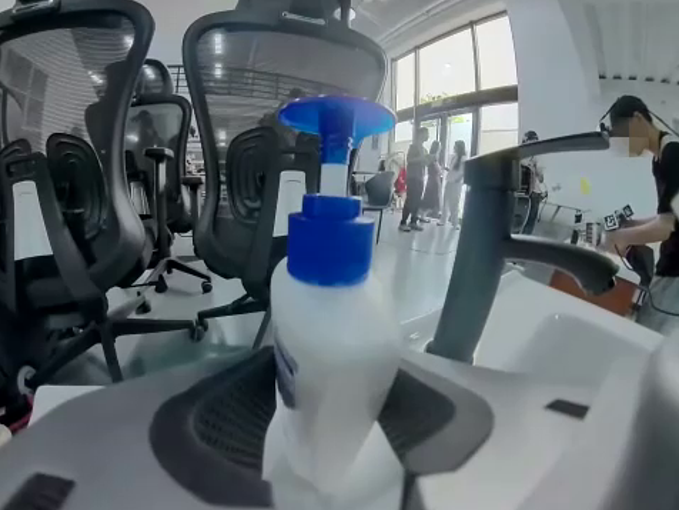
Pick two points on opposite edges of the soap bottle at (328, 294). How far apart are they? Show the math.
True span ≈ 4.3 cm
Edges: (271, 292), (385, 296)
Apparent span = √((385 - 271)² + (296 - 292)²) = 114 px
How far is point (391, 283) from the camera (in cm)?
136.4
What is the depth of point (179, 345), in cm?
72.4
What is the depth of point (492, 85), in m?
2.837
